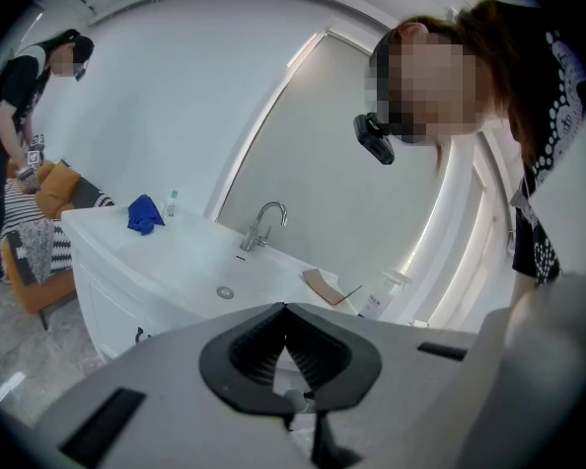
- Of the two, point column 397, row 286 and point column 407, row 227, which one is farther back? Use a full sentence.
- Checking point column 397, row 286 against point column 407, row 227, the farther from the camera turns out to be point column 407, row 227.
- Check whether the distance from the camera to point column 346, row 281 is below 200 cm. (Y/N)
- Y
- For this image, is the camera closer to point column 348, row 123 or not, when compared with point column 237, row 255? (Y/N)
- N
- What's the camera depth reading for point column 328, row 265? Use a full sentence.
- The scene depth at point column 328, row 265 is 100.8 cm.
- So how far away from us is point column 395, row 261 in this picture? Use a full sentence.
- By my estimate, point column 395, row 261 is 111.9 cm from the camera.
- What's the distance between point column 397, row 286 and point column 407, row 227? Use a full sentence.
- A string stretched from point column 397, row 286 to point column 407, row 227 would measure 96.9 cm.
